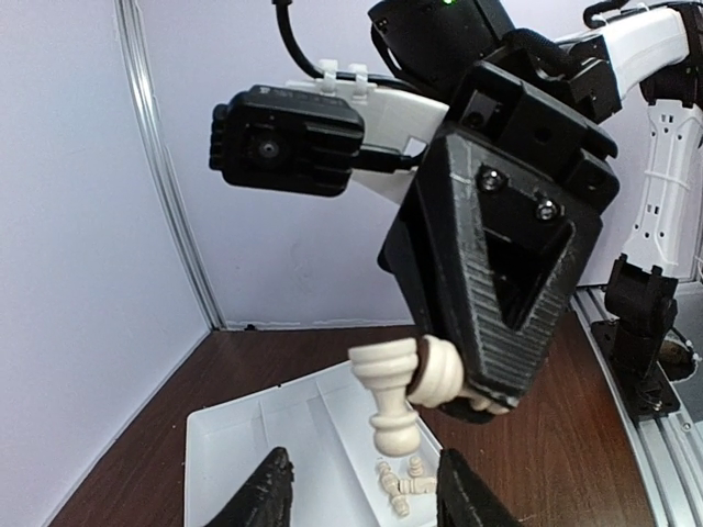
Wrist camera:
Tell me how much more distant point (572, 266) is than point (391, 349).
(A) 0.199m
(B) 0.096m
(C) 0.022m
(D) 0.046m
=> (C) 0.022m
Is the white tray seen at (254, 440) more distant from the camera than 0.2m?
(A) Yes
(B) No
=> (A) Yes
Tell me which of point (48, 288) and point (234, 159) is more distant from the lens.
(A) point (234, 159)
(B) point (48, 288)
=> (B) point (48, 288)
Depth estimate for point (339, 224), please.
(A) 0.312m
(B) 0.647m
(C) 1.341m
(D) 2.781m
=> (B) 0.647m
